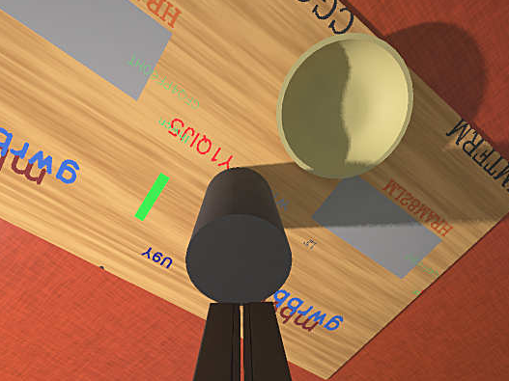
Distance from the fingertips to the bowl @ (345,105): 14.7 cm.
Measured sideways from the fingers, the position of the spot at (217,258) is 1.1 cm to the left.
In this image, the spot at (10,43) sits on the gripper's left.
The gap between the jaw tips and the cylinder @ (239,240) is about 3.3 cm.
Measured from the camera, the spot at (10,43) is 17.0 cm away.
